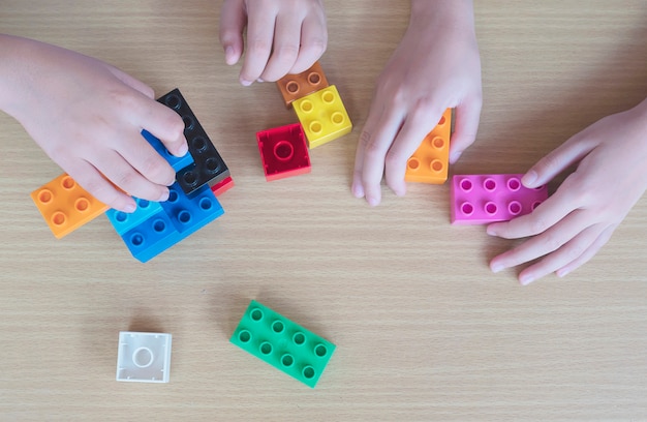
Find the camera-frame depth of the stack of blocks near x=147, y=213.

about 20.3 in

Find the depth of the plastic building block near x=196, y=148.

about 20.2 in

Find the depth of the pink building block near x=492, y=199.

about 21.2 in

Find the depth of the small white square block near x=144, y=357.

about 20.0 in

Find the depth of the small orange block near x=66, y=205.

about 20.0 in

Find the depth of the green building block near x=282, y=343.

about 20.3 in

